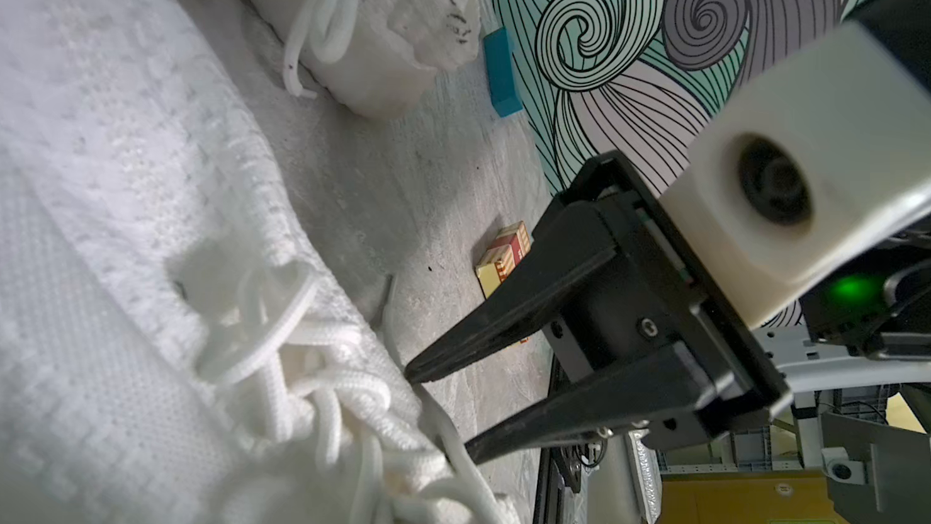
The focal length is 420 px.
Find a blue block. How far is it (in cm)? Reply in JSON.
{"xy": [498, 48], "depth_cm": 43.5}
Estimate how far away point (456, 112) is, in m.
0.334
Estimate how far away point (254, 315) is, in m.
0.088
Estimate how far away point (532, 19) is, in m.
0.565
